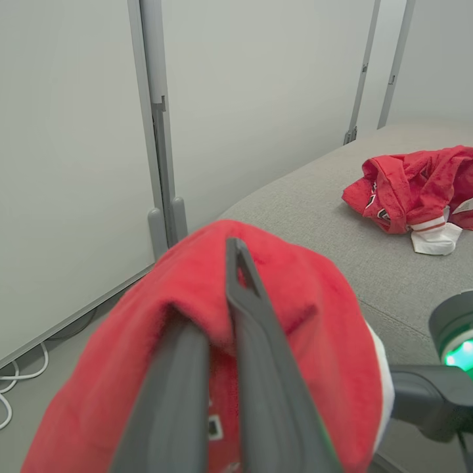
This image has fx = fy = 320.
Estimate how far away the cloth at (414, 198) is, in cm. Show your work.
Real size ≈ 13.7 cm
Endpoints: (414, 152), (414, 242)
Apparent size = 242 − 152 = 90 px
Depth = focal length × real size / apparent size = 320 × 13.7 / 90 = 48.7 cm
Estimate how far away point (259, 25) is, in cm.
83.4
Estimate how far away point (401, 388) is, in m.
0.108
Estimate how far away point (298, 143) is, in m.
1.226
